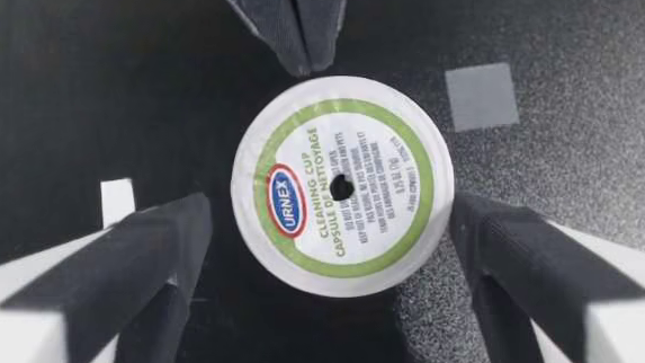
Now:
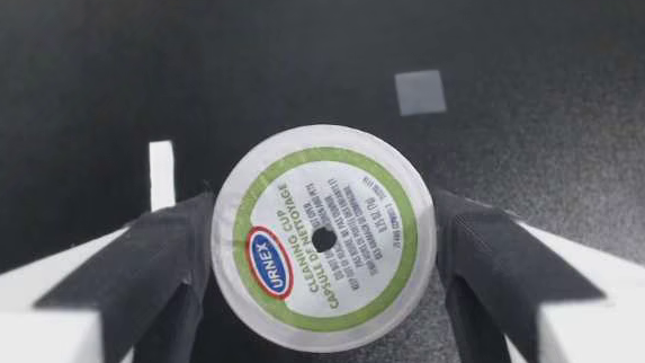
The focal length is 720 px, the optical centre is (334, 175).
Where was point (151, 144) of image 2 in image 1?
[103, 184]
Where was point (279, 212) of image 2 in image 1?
moved
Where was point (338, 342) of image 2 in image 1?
moved
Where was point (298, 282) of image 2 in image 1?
moved
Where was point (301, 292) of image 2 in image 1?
moved
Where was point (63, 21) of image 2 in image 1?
out of view
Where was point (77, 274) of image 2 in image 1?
on the gripper
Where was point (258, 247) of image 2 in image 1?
moved
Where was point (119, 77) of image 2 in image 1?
[54, 84]
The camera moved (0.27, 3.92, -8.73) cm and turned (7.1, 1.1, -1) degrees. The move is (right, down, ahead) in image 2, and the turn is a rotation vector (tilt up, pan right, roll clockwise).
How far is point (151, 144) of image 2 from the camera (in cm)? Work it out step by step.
Same point in image 1: (103, 184)
Lens distortion: small
Without the rotation = (103, 184) rotated by (-7.1, -1.1, 1) degrees = (85, 270)
Shift in y = 270 - 144 = 126 px
Pixels from centre = 270 - 175 = 95 px
Depth = (focal length · move down - pixels from centre · move ahead) / shift = (720 · 3.92 - 95 · (-8.73)) / 126 = (2822.4 - (-829.35)) / 126 = 3651.75 / 126 = 29.0 cm
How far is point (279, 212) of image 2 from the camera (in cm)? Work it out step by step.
Same point in image 1: it moved, so can't triangulate
Estimated depth ≈ 12.9 cm
